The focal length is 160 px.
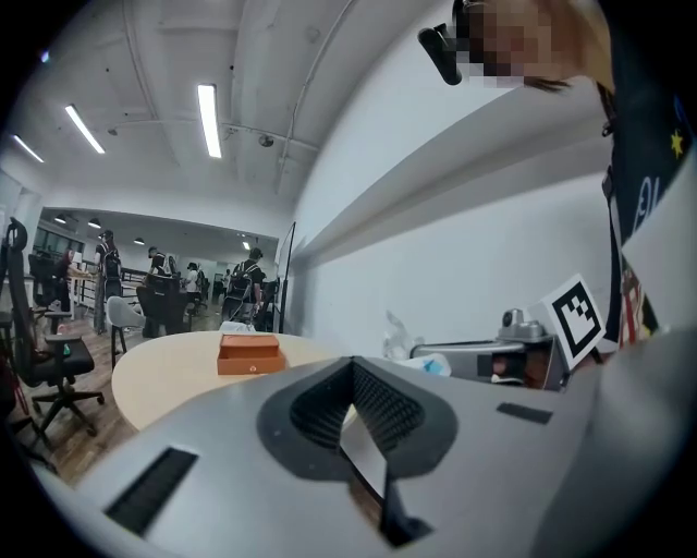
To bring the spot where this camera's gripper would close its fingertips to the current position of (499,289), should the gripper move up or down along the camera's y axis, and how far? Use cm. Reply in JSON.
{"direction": "up", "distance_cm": 2.7}

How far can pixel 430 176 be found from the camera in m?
0.496

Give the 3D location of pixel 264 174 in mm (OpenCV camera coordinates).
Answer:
(-1735, -2128, 2802)

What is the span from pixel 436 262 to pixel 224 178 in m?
4.251

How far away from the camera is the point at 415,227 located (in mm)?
600

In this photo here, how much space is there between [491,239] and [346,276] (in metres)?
0.805

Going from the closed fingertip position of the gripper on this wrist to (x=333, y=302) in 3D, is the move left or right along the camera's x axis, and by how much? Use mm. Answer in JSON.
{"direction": "left", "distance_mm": 119}

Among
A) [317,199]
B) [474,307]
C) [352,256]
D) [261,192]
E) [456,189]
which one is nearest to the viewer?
[474,307]

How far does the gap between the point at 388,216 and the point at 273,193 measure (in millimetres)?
3507

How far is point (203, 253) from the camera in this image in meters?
3.931

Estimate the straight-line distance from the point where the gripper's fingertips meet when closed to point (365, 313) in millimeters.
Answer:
721

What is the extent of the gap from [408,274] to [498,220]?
347 millimetres

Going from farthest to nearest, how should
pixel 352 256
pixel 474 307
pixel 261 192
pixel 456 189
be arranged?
pixel 261 192 → pixel 352 256 → pixel 456 189 → pixel 474 307

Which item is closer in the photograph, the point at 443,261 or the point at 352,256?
the point at 443,261

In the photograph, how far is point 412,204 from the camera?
62.4cm

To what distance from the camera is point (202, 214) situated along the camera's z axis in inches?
99.87

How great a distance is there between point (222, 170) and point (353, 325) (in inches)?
163.09

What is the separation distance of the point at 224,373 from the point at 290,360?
285mm

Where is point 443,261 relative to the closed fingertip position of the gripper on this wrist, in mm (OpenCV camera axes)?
(295, -111, 372)

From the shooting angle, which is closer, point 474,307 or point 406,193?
point 474,307

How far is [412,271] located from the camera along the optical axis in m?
0.593

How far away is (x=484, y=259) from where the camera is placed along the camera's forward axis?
1.214 ft

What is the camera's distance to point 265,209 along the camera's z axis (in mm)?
3157

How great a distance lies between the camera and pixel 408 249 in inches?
24.35

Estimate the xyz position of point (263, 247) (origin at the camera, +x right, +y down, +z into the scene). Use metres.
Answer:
(-2.854, -1.031, 5.028)

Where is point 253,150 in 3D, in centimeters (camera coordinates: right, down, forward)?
(-161.5, -216.0, 211.2)

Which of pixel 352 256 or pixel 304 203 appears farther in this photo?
pixel 304 203
